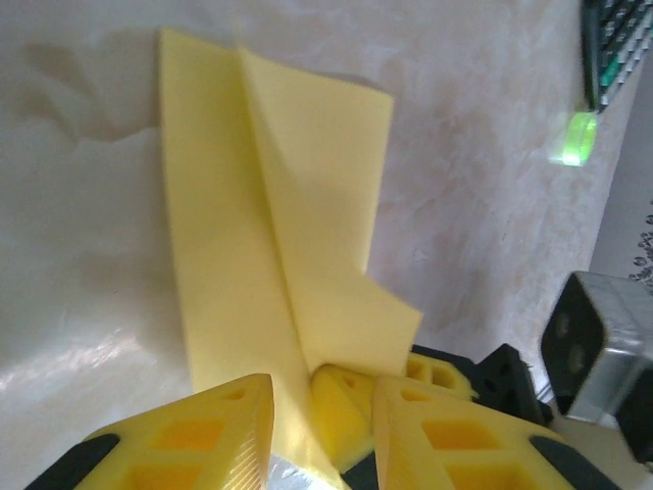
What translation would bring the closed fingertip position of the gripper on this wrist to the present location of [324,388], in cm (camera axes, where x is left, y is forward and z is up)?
(-0.1, 6.8, -2.2)

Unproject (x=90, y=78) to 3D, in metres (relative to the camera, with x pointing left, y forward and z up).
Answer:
(0.054, 0.093, 0.040)

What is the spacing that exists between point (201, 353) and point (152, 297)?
0.028 metres

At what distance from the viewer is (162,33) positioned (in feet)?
0.334

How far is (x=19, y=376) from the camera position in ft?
0.321

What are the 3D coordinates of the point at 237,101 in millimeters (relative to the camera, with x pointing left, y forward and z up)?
(25, 121, 44)

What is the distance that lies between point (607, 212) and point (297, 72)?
0.609 metres

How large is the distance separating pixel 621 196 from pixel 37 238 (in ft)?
2.233

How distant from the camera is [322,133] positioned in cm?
14.8

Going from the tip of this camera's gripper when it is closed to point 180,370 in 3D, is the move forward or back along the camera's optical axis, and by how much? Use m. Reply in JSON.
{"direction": "forward", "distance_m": 0.036}

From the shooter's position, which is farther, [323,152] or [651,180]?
[651,180]

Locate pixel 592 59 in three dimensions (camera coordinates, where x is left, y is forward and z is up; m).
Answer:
(-0.217, 0.316, 0.150)

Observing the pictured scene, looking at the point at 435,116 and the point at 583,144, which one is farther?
the point at 583,144

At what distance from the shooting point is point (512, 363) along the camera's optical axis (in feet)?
0.602

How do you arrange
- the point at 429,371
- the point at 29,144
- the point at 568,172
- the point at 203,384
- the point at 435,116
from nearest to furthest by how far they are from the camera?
the point at 29,144, the point at 203,384, the point at 429,371, the point at 435,116, the point at 568,172

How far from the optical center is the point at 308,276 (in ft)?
0.493

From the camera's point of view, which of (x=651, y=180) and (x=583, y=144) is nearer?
(x=583, y=144)

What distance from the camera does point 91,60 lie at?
0.093 m

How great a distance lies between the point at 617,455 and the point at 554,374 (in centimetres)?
3.0

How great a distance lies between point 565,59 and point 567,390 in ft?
0.890

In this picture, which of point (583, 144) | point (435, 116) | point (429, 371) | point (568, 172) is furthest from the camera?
point (568, 172)

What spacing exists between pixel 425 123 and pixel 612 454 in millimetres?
148

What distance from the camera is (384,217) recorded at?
0.613 feet

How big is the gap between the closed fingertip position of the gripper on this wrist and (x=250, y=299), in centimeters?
5.7

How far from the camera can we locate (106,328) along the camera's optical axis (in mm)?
110

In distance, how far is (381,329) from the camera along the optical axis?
5.76 inches

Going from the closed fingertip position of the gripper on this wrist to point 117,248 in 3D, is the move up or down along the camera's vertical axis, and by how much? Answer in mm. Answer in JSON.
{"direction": "up", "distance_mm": 34}
